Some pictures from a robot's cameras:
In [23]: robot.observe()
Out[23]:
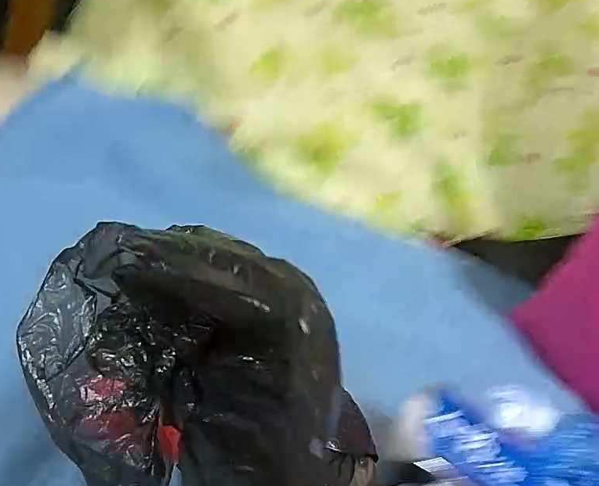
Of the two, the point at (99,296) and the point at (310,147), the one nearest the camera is the point at (99,296).
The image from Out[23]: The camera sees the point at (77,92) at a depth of 56.4 cm.
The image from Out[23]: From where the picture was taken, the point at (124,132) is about 54.2 cm away.
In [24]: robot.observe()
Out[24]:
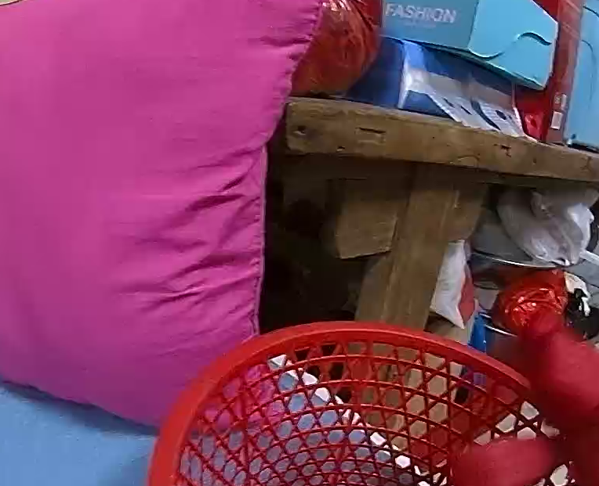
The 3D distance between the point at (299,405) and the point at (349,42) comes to 30.2 cm.
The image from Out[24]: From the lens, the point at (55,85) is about 27.4 cm away.
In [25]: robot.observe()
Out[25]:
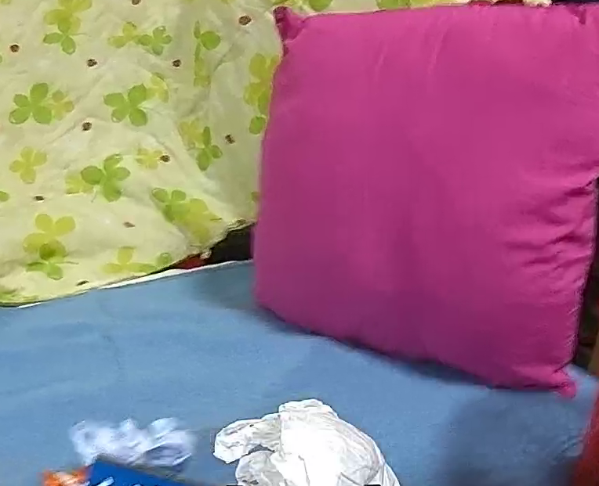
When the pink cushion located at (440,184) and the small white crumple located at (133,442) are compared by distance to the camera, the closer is the small white crumple.
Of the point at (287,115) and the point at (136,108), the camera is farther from the point at (136,108).
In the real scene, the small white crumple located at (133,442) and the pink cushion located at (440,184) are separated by 29.6 cm, point to point.
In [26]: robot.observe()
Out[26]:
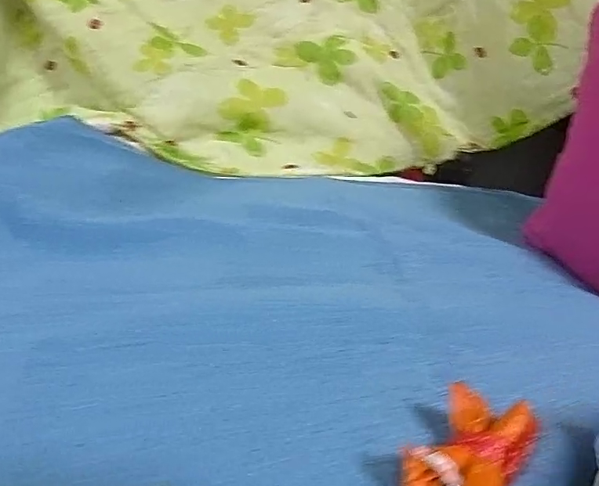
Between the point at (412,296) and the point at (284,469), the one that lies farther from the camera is the point at (412,296).
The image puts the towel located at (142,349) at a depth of 26.3 cm.
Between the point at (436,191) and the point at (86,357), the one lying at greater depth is the point at (436,191).
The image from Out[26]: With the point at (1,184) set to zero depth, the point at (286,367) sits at -16.4 cm.
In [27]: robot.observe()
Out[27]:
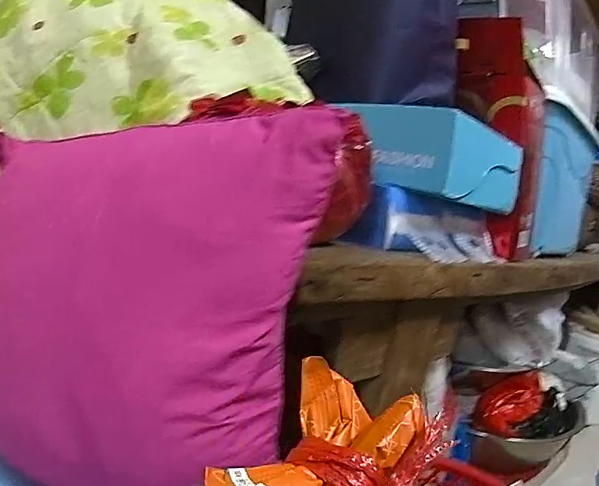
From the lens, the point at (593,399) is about 142.8 cm away.
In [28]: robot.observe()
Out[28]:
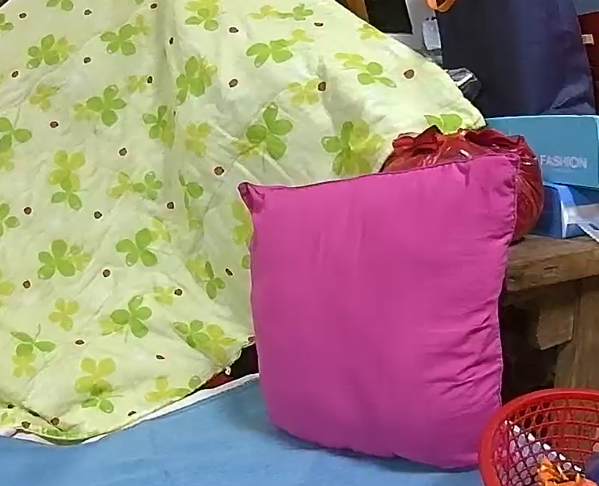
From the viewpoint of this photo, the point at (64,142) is 105.0 cm away.
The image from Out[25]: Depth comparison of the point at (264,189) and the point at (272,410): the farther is the point at (264,189).
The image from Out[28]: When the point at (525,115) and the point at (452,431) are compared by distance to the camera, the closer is the point at (452,431).
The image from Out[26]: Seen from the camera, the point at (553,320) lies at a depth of 32.1 cm.
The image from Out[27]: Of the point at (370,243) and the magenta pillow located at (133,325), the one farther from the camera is the point at (370,243).
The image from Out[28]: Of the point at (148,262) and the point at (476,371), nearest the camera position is the point at (476,371).
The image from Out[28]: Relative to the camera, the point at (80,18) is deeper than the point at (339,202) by 47.6 cm.
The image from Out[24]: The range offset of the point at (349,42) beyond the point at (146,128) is 12.9 cm.
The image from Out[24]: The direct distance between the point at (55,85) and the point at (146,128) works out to 8.2 cm.
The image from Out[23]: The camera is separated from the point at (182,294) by 9.3 cm.
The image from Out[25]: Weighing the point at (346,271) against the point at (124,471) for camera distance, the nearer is the point at (124,471).
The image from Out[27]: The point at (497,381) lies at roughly 112.5 cm from the camera.
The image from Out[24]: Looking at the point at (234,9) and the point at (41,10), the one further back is the point at (41,10).
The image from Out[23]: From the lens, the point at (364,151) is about 83.9 cm away.
